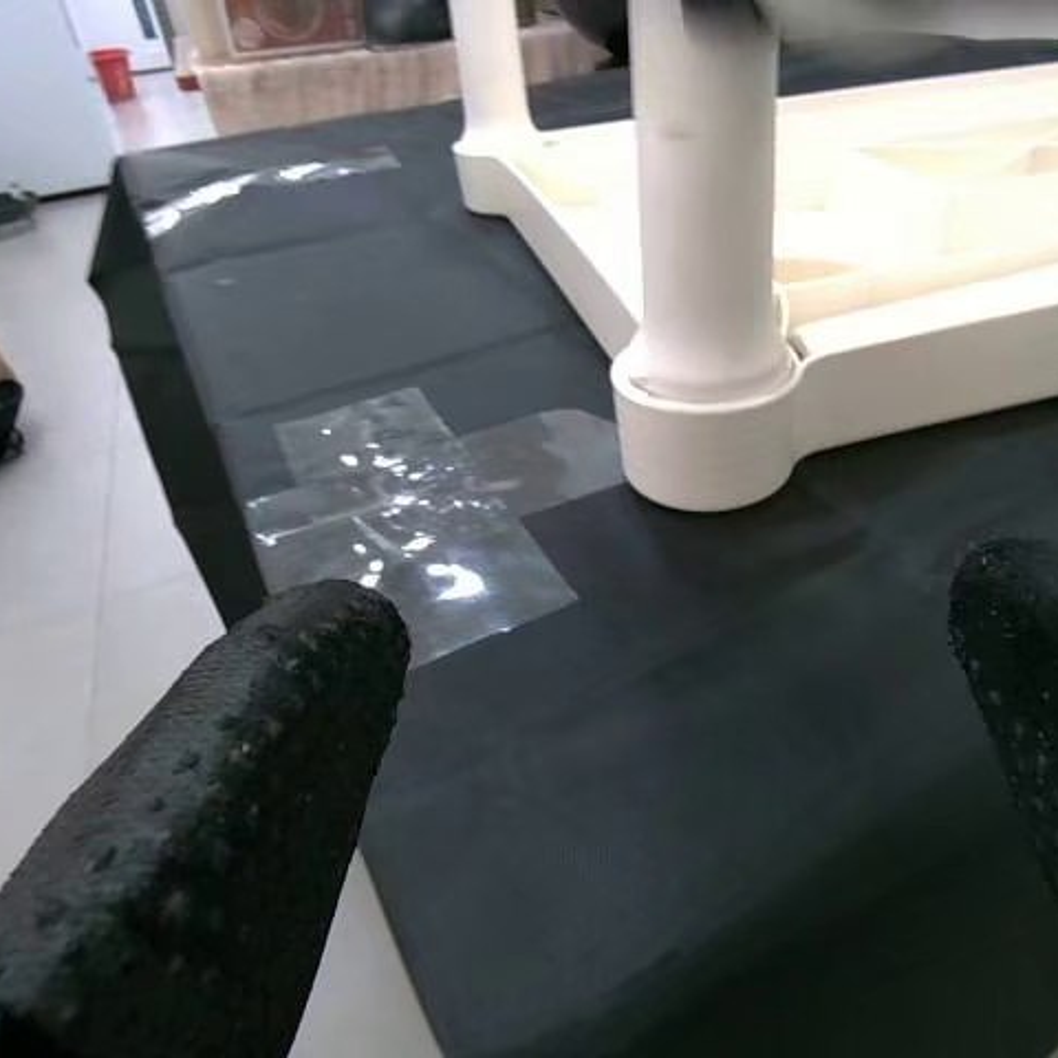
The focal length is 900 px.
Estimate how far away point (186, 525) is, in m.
0.907
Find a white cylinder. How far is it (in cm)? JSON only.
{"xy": [708, 347], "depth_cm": 24.4}
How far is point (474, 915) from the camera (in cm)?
16.6
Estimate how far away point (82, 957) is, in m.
0.053
